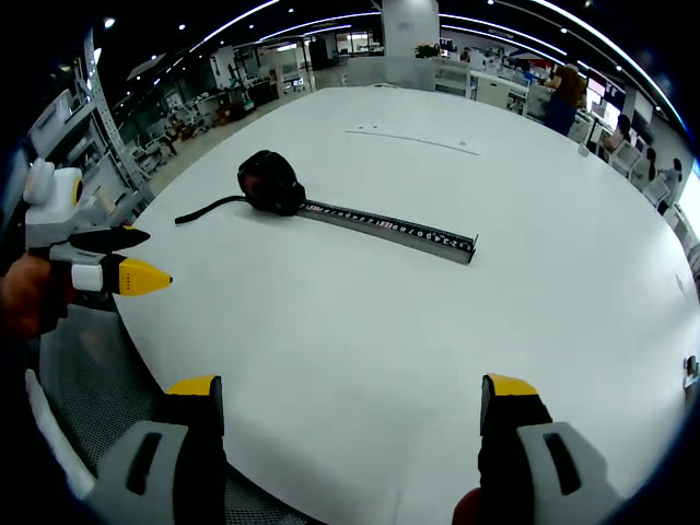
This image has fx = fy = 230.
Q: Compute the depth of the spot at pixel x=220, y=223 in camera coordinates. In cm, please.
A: 31.9
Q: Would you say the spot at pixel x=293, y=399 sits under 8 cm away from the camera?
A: no
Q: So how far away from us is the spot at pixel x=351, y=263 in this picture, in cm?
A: 24.7
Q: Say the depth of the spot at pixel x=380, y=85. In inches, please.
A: 34.0
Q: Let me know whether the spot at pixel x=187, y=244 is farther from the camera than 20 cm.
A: yes
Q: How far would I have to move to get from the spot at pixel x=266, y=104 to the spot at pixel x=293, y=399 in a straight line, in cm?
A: 538.7
